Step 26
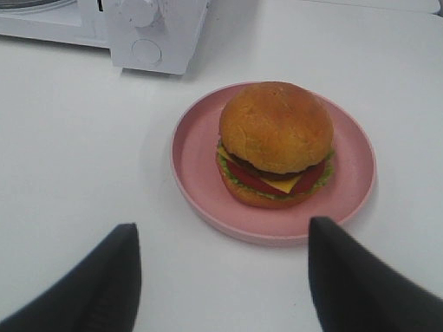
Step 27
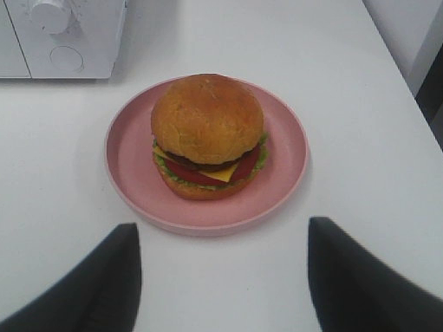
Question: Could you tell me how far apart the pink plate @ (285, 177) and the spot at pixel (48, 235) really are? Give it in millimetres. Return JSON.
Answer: {"estimate_mm": 231}

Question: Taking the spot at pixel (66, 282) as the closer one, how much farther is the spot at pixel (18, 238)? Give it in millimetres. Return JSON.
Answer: {"estimate_mm": 311}

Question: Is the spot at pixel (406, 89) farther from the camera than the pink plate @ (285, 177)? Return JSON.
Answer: {"estimate": true}

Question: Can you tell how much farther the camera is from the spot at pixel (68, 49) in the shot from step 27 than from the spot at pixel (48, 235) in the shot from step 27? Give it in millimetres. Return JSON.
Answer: {"estimate_mm": 75}

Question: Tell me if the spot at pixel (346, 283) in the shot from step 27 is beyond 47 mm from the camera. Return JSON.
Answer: {"estimate": true}

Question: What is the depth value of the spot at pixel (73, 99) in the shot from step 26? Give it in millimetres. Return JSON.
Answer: {"estimate_mm": 517}

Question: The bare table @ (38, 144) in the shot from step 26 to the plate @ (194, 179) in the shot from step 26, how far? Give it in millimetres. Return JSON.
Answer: {"estimate_mm": 178}

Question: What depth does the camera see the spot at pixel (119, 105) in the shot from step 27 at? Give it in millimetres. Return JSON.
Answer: {"estimate_mm": 513}

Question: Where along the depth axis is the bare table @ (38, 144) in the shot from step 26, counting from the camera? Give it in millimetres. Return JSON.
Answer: {"estimate_mm": 471}

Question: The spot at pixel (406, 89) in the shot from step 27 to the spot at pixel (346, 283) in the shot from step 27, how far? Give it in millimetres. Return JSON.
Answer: {"estimate_mm": 527}

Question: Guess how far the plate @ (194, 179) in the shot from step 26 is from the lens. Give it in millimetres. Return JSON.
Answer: {"estimate_mm": 439}

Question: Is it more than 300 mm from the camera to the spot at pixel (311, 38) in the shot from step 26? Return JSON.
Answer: {"estimate": true}

